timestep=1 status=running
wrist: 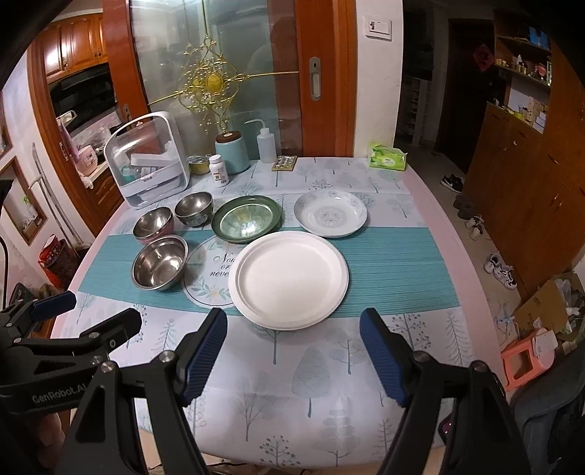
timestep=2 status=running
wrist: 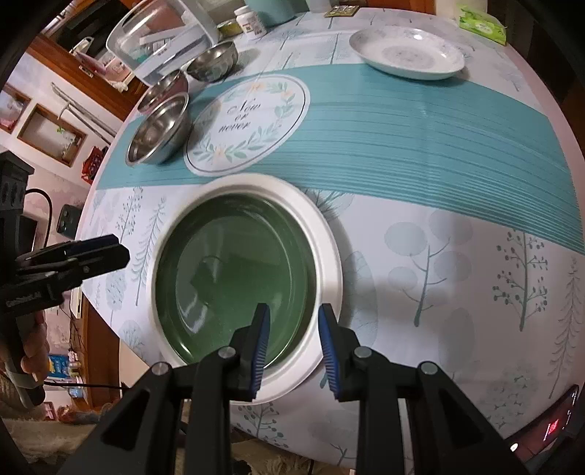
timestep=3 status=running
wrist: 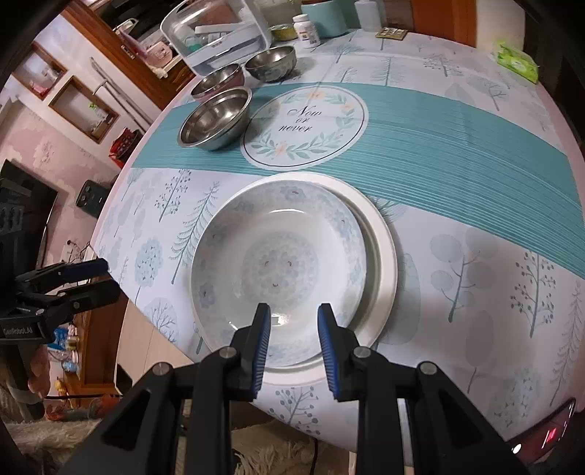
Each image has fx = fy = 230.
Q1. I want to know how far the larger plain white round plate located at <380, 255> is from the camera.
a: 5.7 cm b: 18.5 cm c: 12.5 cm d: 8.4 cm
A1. b: 18.5 cm

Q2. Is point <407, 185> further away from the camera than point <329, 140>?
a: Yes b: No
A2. b: No

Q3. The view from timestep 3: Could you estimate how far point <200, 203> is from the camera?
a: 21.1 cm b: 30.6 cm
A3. b: 30.6 cm

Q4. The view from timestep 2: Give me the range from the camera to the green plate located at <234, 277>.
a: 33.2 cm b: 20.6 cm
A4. b: 20.6 cm

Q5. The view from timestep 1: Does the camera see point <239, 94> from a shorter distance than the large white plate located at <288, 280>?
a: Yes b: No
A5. b: No

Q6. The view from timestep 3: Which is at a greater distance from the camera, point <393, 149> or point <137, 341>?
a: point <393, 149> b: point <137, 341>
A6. b: point <137, 341>

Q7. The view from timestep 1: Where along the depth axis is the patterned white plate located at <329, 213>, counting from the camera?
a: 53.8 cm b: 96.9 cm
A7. a: 53.8 cm

